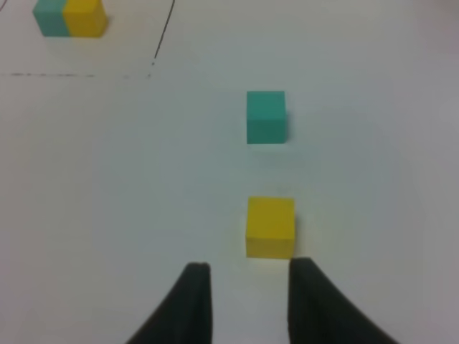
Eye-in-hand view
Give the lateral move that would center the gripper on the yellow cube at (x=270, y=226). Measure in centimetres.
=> 3.0 centimetres to the right
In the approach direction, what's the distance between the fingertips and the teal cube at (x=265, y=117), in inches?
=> 11.9 inches
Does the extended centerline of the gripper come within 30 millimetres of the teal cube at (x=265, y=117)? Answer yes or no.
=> no
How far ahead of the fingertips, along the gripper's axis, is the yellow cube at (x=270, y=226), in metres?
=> 0.202 metres
